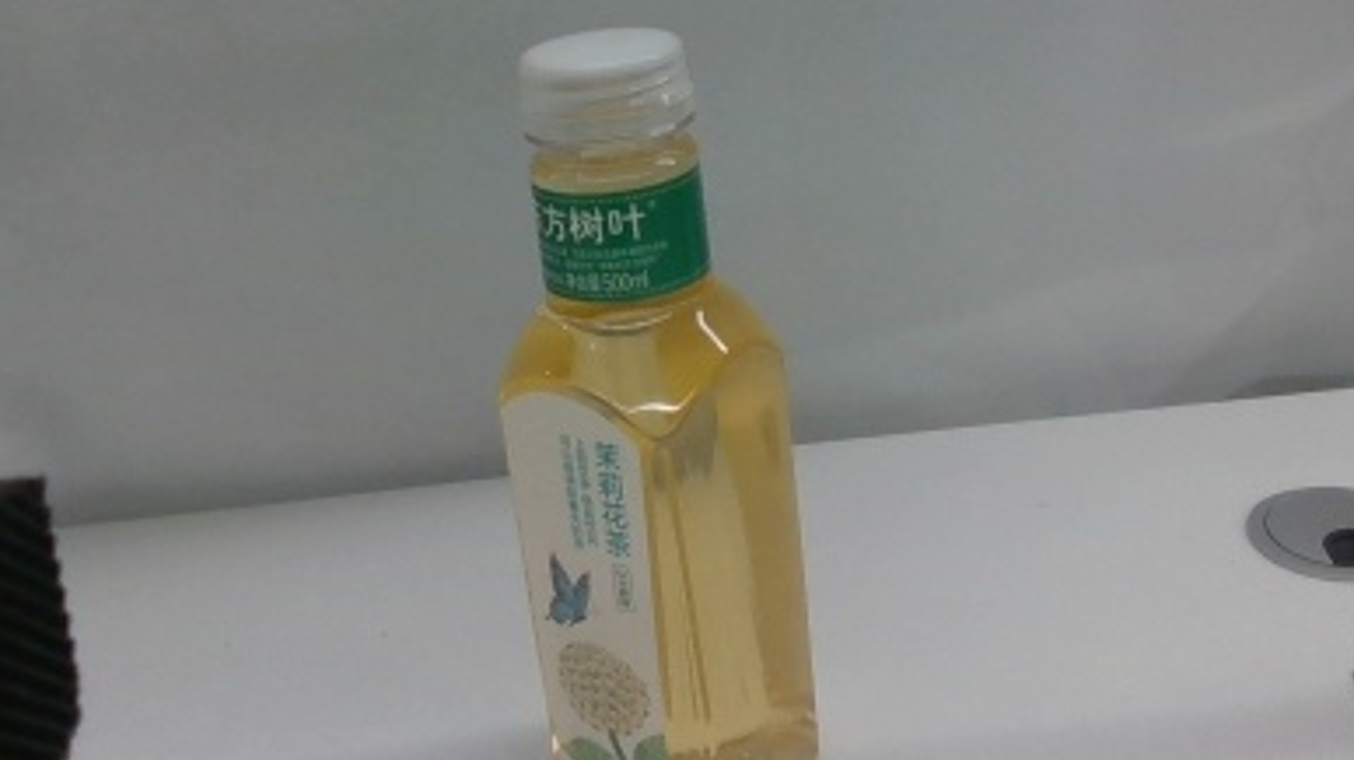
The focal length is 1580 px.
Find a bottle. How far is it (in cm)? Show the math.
Location: (642, 397)
Opposite edges: (506, 428), (785, 400)
Size in the image = √((785 − 506)² + (428 − 400)²) = 280 px
Real size ≈ 6.8 cm
Distance = focal length × real size ÷ size in the image = 1580 × 6.8 ÷ 280 = 38.4 cm
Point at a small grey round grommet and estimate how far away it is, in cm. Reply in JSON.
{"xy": [1310, 527], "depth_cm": 50.7}
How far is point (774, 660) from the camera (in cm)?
39.3
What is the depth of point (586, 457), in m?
0.359
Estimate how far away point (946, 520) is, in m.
0.538
